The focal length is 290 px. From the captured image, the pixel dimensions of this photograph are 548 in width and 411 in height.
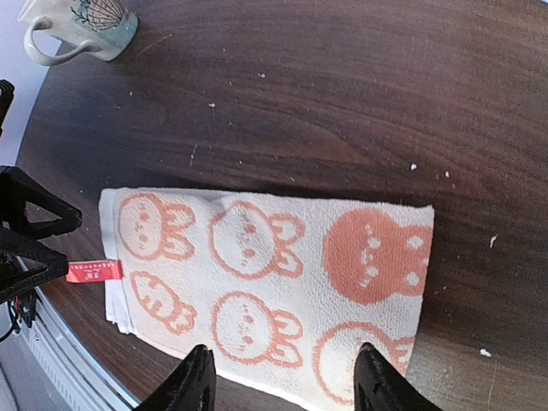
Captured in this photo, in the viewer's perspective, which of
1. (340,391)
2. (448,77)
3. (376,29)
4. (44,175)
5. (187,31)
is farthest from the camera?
(44,175)

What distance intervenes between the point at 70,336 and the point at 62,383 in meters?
0.092

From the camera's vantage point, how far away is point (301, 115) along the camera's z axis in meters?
0.194

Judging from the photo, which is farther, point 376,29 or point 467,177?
point 376,29

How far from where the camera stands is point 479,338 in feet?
0.433

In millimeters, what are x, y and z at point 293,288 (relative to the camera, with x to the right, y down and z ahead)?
(8, 47, 159)

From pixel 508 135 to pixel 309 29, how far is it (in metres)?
0.165

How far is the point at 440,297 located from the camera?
14.6 cm

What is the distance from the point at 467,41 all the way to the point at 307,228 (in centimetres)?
17.5

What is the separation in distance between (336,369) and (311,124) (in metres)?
0.153

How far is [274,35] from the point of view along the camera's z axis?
213 millimetres

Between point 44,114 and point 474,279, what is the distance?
0.613 metres

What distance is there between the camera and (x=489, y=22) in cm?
14.7

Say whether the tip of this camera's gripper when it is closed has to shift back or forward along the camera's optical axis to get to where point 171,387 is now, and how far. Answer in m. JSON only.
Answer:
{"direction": "back", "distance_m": 0.028}

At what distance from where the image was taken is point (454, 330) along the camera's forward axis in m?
0.139

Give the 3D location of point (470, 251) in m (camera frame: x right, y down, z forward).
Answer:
(0.112, 0.028, 0.143)

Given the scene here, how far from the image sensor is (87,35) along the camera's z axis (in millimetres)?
246

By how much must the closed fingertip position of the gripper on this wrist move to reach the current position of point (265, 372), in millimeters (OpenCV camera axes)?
(-10, 51, 68)

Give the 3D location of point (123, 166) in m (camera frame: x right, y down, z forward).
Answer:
(-0.152, -0.037, 0.258)

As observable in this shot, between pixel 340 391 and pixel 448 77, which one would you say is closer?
pixel 340 391

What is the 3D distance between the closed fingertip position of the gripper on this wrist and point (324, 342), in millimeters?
63

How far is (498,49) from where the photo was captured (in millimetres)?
144

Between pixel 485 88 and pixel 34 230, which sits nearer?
pixel 485 88

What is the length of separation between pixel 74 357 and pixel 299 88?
38.8cm

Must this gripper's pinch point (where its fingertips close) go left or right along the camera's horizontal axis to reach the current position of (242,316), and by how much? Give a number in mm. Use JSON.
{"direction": "left", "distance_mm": 24}

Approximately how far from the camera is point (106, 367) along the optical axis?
0.239m

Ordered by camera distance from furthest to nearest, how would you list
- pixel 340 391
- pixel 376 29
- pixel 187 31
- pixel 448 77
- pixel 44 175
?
pixel 44 175, pixel 187 31, pixel 376 29, pixel 448 77, pixel 340 391
